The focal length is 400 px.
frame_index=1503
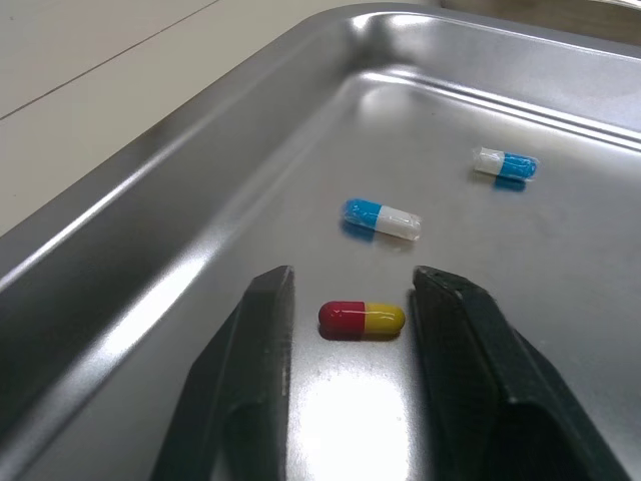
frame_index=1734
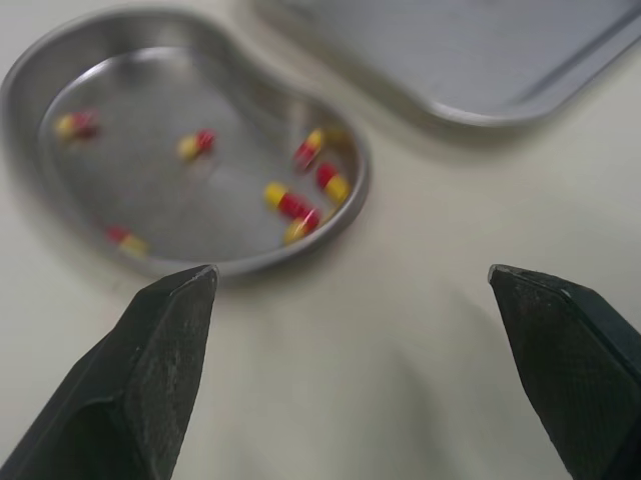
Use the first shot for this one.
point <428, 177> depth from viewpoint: 13 centimeters
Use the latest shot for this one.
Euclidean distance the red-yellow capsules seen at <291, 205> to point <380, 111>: 8 centimeters
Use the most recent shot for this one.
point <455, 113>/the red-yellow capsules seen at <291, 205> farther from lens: point <455, 113>
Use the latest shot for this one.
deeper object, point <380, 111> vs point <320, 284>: point <380, 111>
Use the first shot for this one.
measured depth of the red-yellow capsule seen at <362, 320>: 9 centimeters
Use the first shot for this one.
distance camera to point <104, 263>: 9 centimeters
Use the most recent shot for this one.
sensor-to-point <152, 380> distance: 6 centimeters
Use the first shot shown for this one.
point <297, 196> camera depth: 12 centimeters
